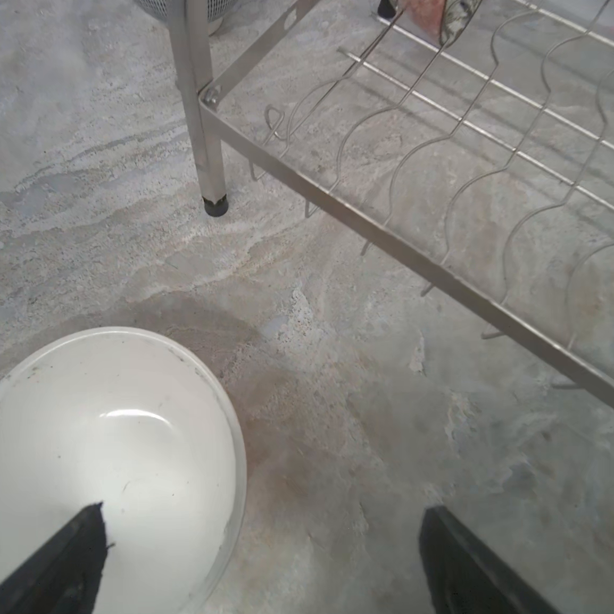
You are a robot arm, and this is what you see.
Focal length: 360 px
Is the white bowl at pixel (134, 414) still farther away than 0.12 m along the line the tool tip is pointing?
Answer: No.
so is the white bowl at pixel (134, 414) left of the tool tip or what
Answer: Yes.
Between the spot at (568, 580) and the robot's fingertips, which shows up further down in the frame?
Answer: The spot at (568, 580).
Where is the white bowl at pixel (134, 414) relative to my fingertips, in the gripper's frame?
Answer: 0.069 m left; 0.046 m down; 0.094 m forward.
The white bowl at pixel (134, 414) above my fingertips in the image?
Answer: Yes.
